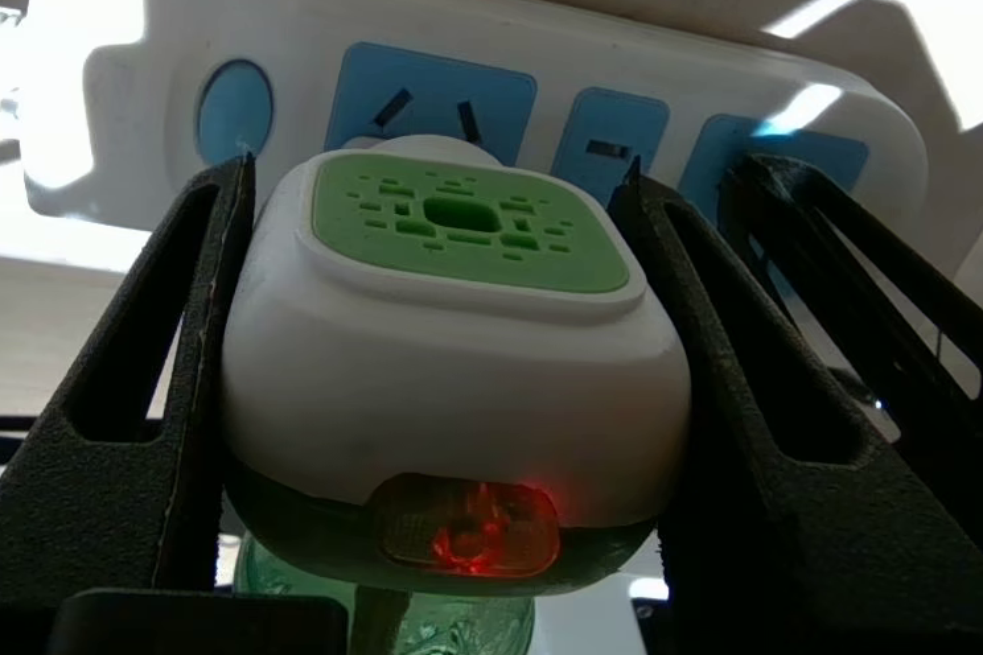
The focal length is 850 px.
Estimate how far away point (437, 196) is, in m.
0.09
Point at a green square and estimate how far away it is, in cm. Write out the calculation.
Position in the image: (459, 222)
Edges: (314, 202), (614, 243)
Span in pixels = sqrt((614 - 314)**2 + (243 - 202)**2) = 303 px
True span ~ 3.1 cm
Depth = focal length * true span / span in pixels = 850 * 3.1 / 303 = 8.7 cm
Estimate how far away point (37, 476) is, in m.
0.07
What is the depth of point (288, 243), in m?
0.08
